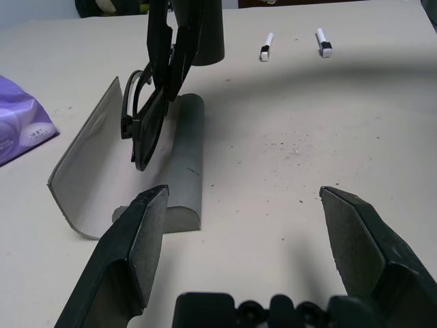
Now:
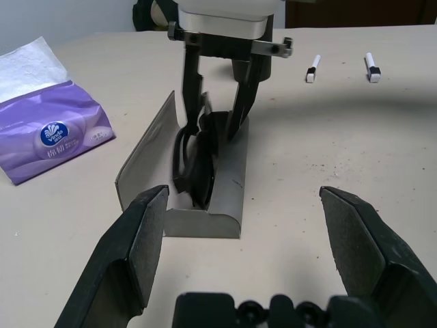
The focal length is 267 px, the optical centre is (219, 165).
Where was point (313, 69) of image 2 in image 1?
[267, 47]
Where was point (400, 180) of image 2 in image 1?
[358, 151]
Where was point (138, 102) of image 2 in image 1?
[83, 94]
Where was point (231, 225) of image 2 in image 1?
[188, 216]
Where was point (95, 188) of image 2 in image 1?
[37, 193]
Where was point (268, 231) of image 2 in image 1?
[229, 219]
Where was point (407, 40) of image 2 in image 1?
[354, 15]
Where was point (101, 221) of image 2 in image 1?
[45, 229]
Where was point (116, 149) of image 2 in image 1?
[60, 146]
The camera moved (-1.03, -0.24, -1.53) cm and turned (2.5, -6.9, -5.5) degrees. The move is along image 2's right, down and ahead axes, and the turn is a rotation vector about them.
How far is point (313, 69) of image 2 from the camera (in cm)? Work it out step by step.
In image 1: (267, 47)
Lens distortion: small
Corrected for the turn = (267, 47) rotated by (-2.5, 6.9, 5.5) degrees = (311, 64)
Disparity in y = 64 − 69 = -5 px, too small to triangulate
Depth ≈ 39.7 cm
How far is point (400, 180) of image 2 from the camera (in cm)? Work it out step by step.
In image 1: (358, 151)
Lens distortion: small
Corrected for the turn = (358, 151) rotated by (-2.5, 6.9, 5.5) degrees = (402, 178)
Disparity in x = 402 − 400 = 2 px, too small to triangulate
Depth ≈ 20.9 cm
